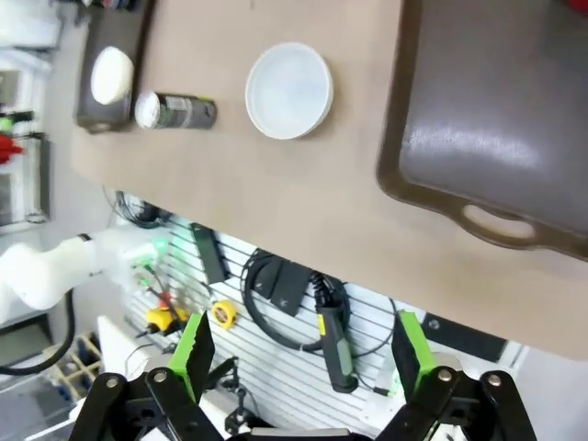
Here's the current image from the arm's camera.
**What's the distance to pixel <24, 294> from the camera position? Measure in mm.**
531

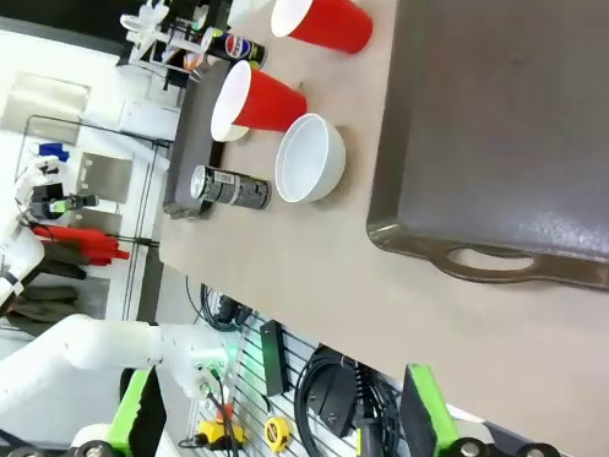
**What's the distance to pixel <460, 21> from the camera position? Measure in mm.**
415

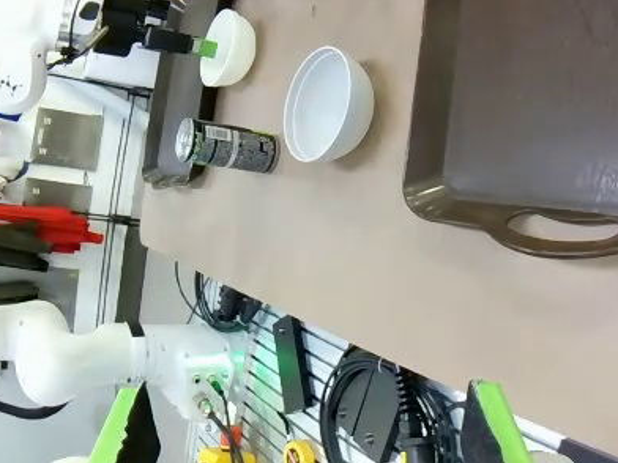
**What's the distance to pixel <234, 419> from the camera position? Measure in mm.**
981

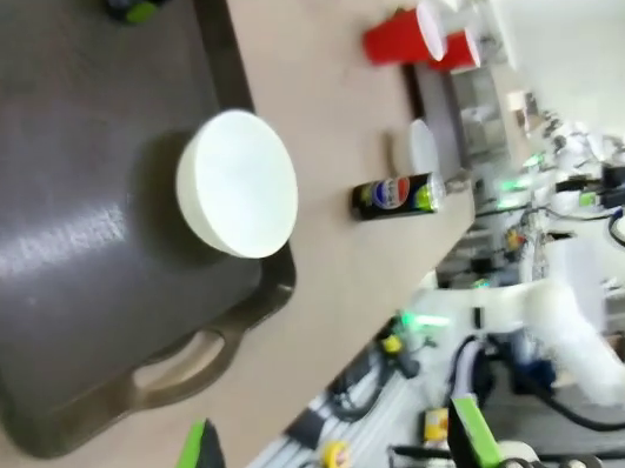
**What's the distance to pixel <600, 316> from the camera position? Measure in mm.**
1953

